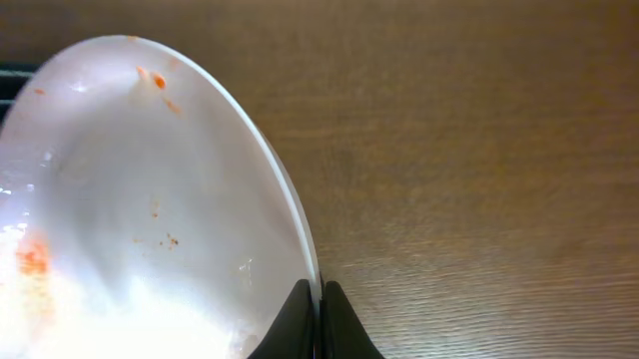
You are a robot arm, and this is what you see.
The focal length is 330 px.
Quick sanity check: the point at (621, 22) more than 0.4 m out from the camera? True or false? False.
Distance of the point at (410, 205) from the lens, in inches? Approximately 8.2 in.
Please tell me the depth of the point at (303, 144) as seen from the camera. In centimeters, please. Approximately 20.6 cm.
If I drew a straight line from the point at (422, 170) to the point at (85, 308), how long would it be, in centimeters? Approximately 20.2 cm.
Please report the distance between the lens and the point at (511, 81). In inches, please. Approximately 9.0 in.
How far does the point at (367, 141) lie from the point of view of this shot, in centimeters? Approximately 21.1 cm.
